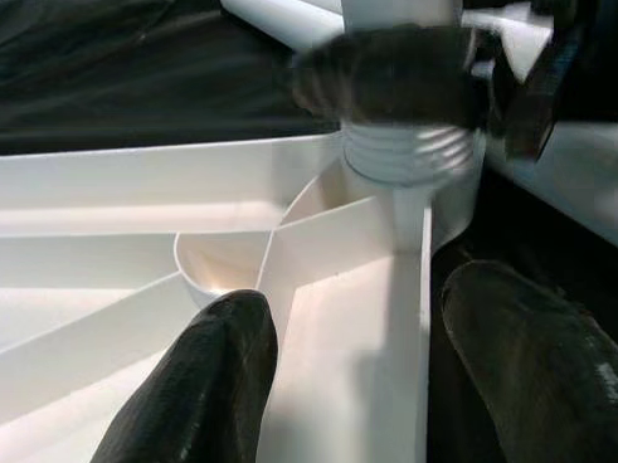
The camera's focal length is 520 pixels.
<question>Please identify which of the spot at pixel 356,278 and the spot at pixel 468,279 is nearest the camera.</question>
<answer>spot at pixel 468,279</answer>
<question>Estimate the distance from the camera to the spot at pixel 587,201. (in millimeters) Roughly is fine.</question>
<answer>179</answer>
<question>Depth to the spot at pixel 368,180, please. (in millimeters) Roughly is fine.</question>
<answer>194</answer>
